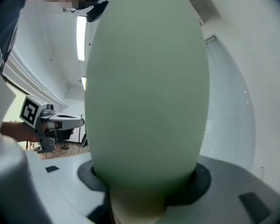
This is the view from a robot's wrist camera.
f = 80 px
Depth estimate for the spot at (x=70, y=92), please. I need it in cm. The distance between the lens and the spot at (x=70, y=92) is 383 centimetres.
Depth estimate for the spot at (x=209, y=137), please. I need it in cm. The distance between the lens and the spot at (x=209, y=137) is 62 centimetres.
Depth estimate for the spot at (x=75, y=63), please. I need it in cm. The distance between the lens and the spot at (x=75, y=63) is 234 centimetres.
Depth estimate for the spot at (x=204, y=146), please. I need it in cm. The distance between the lens and the spot at (x=204, y=146) is 63 centimetres.
